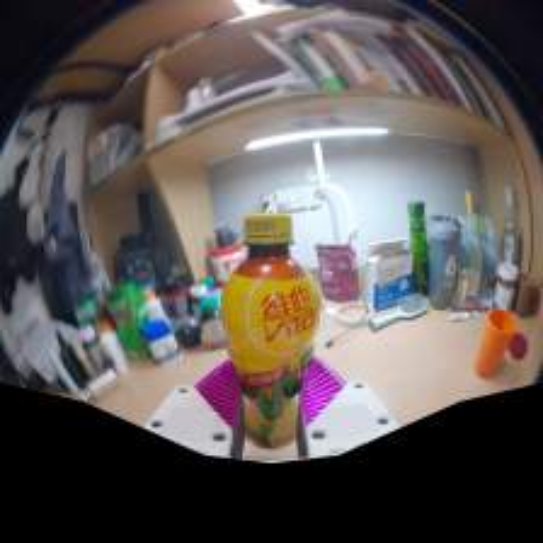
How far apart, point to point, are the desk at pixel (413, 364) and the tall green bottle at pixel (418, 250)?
It comes to 304 millimetres.

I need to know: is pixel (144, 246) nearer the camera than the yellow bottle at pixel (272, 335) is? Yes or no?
No

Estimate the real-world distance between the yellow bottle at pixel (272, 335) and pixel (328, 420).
Roughly 44 millimetres in a straight line.

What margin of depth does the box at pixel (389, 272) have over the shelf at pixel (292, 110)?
Roughly 139 millimetres farther from the camera.

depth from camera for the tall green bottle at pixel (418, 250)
That's 445 millimetres.

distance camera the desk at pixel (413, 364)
It's 270 millimetres away.

